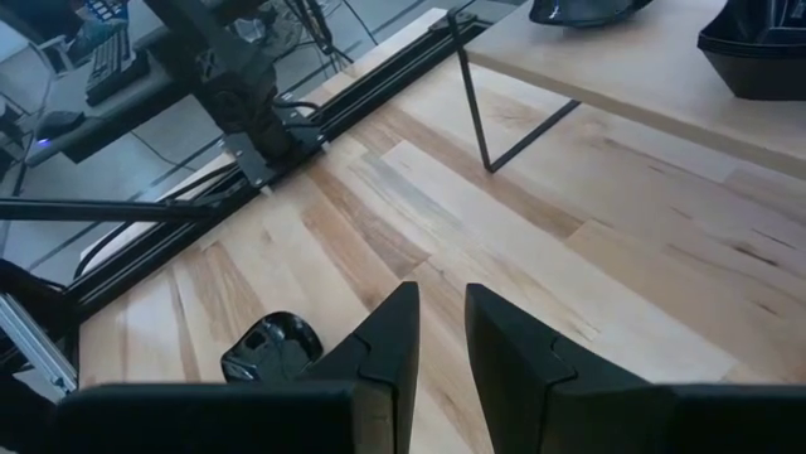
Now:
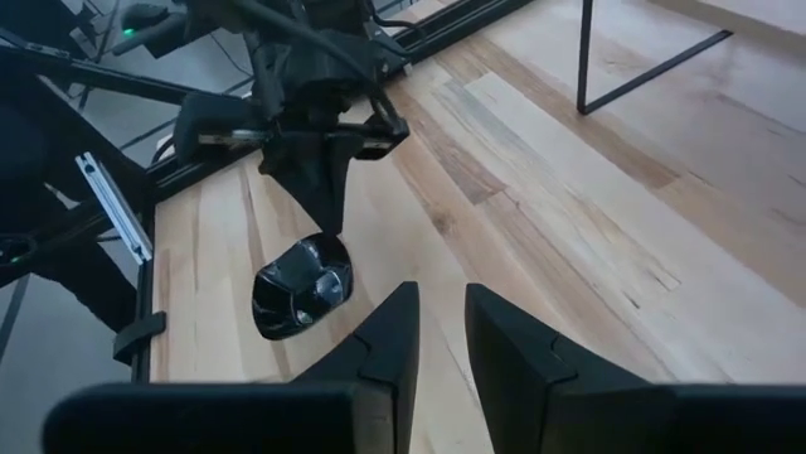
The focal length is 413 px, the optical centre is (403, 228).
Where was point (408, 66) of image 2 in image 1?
[325, 143]
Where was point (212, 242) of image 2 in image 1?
[142, 358]
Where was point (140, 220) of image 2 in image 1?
[61, 346]
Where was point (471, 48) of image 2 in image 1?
[383, 119]
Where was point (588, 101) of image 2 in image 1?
[493, 158]
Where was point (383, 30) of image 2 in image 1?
[298, 111]
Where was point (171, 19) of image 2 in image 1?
[89, 123]
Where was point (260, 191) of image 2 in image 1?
[190, 293]
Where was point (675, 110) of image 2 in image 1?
[571, 158]
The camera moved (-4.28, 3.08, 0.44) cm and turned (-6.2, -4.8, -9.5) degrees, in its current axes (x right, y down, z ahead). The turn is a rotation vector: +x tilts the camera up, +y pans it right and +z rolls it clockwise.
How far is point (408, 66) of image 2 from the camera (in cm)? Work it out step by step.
In image 1: (325, 143)
Lens distortion: small
Corrected for the turn = (325, 143) rotated by (6.2, 4.8, 9.5) degrees = (377, 87)
Shift in x = 377 − 408 = -31 px
Pixels from centre = 377 − 403 = -26 px
Depth = (focal length × move right − pixels from centre × move ahead) / shift = (413 × (-4.28) − (-26) × 0.44) / (-31) = (-1767.64 − (-11.44)) / (-31) = -1756.2 / (-31) = 56.7 cm
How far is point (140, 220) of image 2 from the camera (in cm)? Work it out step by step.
In image 1: (61, 346)
Lens distortion: small
Corrected for the turn = (61, 346) rotated by (6.2, 4.8, 9.5) degrees = (111, 243)
Shift in x = 111 − 140 = -29 px
Pixels from centre = 111 − 403 = -292 px
Depth = (focal length × move right − pixels from centre × move ahead) / shift = (413 × (-4.28) − (-292) × 0.44) / (-29) = (-1767.64 − (-128.48)) / (-29) = -1639.16 / (-29) = 56.5 cm
